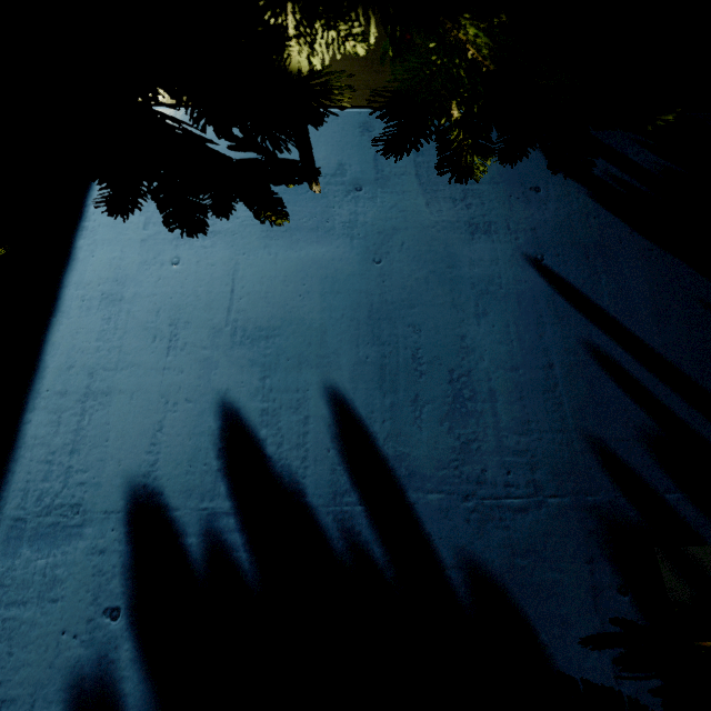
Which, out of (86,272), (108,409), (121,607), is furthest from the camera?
(86,272)

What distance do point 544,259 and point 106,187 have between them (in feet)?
6.35

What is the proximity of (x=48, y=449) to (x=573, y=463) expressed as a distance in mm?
2216

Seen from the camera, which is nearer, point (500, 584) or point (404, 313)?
point (500, 584)

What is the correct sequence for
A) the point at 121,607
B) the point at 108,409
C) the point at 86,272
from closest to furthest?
1. the point at 121,607
2. the point at 108,409
3. the point at 86,272

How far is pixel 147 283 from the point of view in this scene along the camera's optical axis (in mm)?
1766

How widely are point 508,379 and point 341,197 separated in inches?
52.0

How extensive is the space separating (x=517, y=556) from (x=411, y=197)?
182 cm

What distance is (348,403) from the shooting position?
5.20 feet

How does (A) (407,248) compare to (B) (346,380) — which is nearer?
(B) (346,380)

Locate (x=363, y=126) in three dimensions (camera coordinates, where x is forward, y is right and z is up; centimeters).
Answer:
(220, 5, 142)

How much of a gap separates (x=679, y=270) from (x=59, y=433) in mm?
3105

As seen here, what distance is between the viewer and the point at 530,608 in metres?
1.33

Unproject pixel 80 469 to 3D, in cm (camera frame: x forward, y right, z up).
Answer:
(146, -113, -47)

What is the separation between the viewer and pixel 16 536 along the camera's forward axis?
4.47 feet

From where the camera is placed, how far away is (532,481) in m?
1.50

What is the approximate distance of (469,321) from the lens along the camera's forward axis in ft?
5.74

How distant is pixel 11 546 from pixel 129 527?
43 cm

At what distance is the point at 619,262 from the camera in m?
1.90

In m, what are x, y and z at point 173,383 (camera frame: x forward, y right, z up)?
(1.59, -0.81, -0.13)

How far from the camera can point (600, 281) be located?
1.86m

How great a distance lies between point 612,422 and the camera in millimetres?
1595
